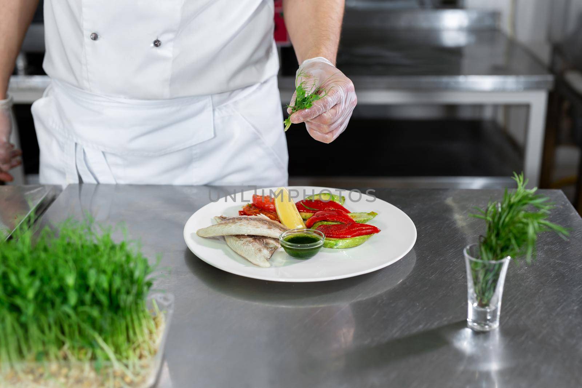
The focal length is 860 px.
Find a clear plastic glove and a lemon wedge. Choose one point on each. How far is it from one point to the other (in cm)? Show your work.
Clear plastic glove: at (329, 104), depth ≈ 121.8 cm
Lemon wedge: at (287, 209), depth ≈ 122.7 cm
Difference in the image plane ≈ 16.1 cm
Depth difference = 122.7 - 121.8 = 0.9 cm
Straight-line distance = √(difference in the image plane² + depth difference²) = √(16.1² + 0.9²) = 16.1 cm
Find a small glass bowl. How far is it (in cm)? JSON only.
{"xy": [302, 247], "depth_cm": 111.7}
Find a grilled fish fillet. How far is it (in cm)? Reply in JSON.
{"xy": [244, 227], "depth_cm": 113.5}
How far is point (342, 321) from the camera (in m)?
1.025
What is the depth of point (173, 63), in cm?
137.8
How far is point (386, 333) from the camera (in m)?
1.004
